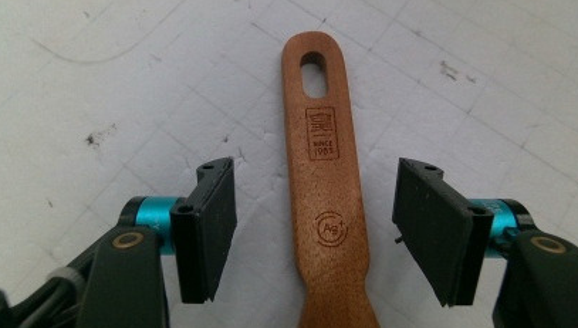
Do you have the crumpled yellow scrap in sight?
no
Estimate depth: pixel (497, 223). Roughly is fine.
7 centimetres
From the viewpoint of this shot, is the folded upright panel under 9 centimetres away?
no folded upright panel in this image
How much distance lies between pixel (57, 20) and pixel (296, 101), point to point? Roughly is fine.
11 centimetres
